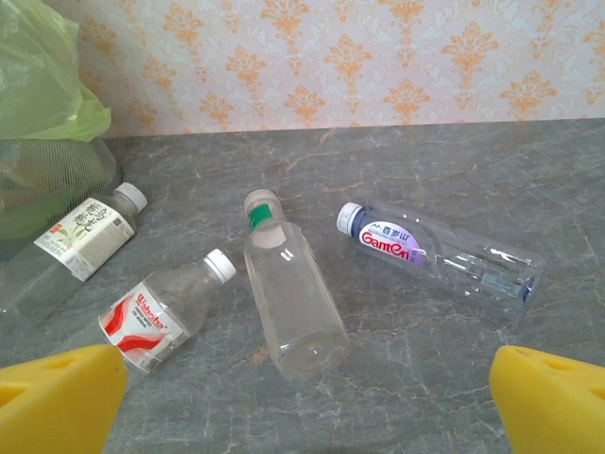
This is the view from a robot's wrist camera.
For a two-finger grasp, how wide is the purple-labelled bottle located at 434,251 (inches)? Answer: about 2.0in
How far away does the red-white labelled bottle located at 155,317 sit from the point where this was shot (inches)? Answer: about 12.2in
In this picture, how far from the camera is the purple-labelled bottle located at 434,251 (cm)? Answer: about 31.0cm
